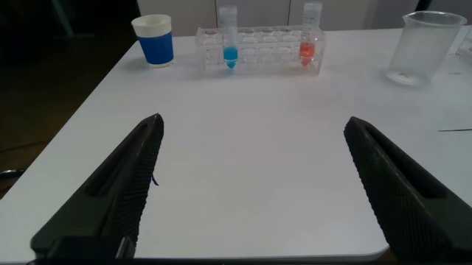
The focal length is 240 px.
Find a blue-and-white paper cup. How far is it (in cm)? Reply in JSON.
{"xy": [151, 25], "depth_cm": 44.9}
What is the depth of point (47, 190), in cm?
28.0
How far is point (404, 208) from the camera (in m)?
0.073
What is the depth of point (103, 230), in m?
0.062
